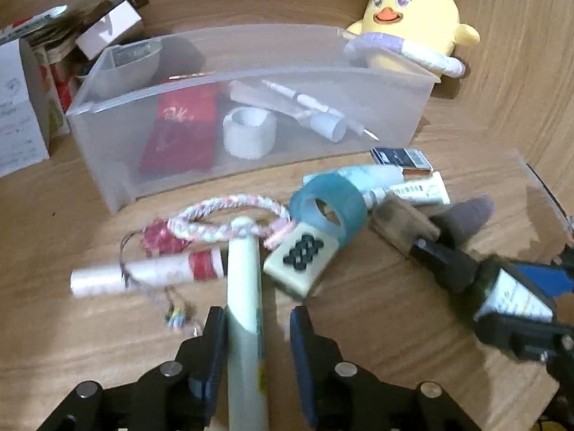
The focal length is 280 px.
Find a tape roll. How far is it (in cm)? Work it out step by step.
Position in the image: (333, 190)
Edge pixels: (300, 188), (364, 224)
Apparent size = sqrt((364 - 300)**2 + (224 - 188)**2) = 73 px
Real size ~ 3.8 cm
Distance from the camera = focal length * real size / apparent size = 280 * 3.8 / 73 = 14.6 cm
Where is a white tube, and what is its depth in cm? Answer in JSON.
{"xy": [246, 361], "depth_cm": 10.8}
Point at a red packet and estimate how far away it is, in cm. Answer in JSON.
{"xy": [182, 140], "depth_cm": 15.5}
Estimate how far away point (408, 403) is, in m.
0.06
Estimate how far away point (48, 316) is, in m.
0.13
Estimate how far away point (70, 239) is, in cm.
15.9
